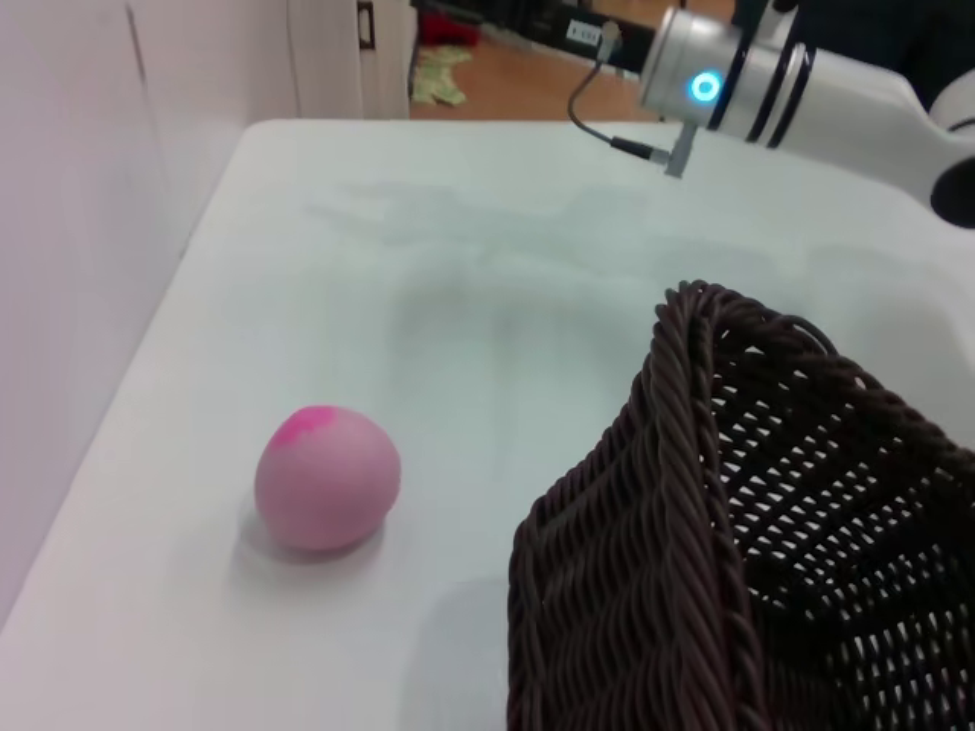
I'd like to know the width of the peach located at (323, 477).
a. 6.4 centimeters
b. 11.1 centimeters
a
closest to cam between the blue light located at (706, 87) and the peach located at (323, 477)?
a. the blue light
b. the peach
b
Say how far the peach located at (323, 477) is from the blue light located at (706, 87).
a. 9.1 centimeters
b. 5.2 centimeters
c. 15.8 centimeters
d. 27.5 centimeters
d
